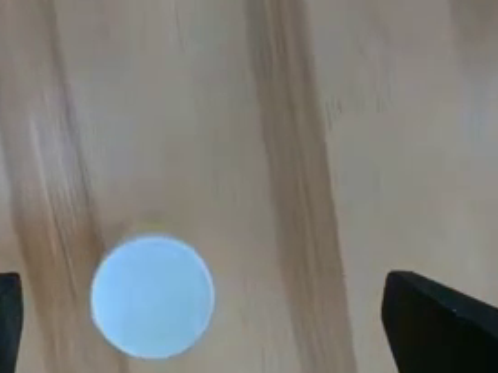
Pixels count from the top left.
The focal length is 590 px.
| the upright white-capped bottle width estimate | 3 cm. |
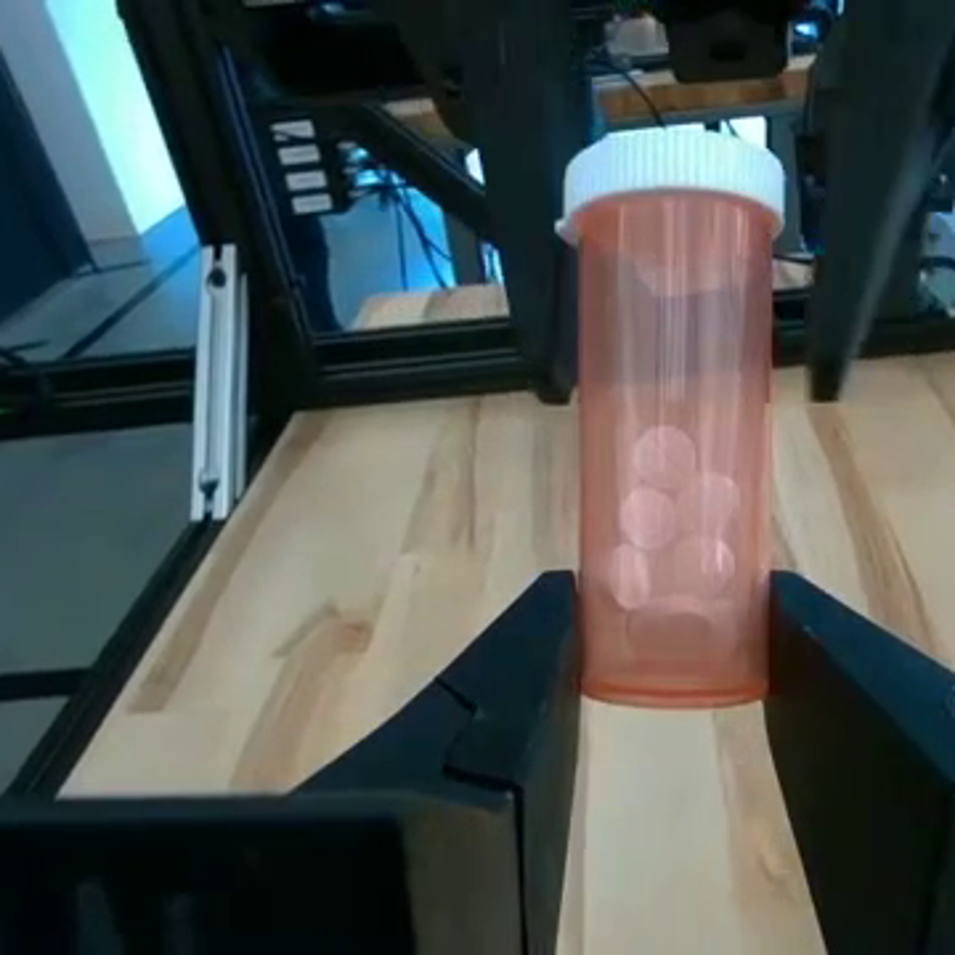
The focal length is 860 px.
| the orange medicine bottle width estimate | 2 cm. |
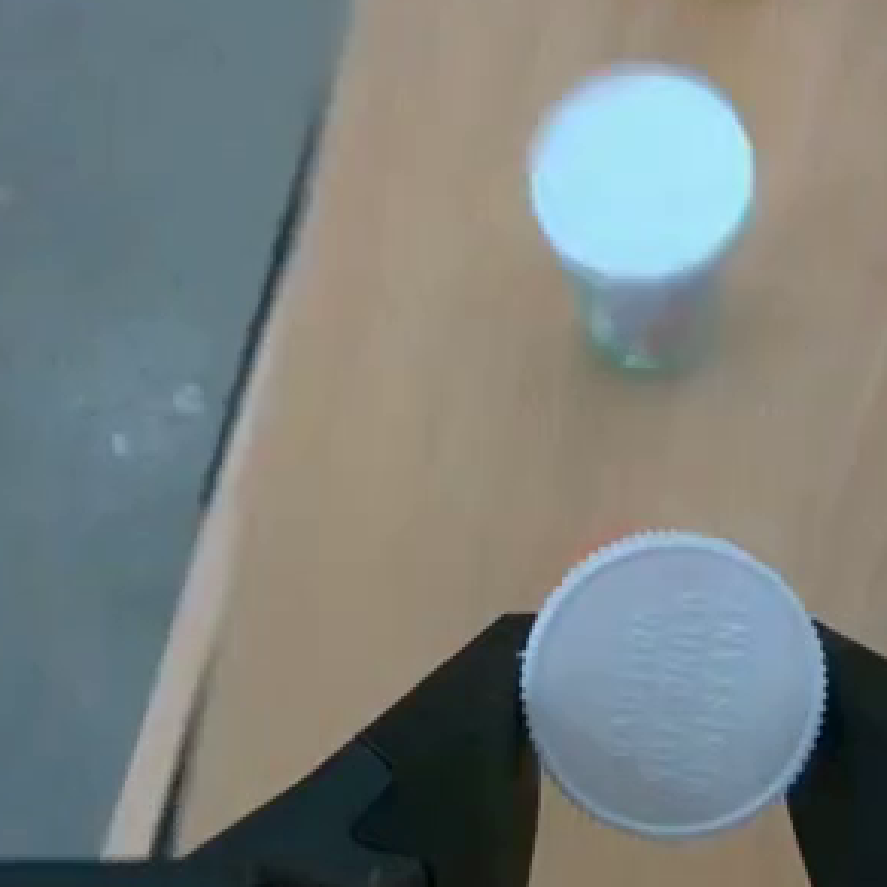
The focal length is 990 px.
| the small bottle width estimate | 3 cm. |
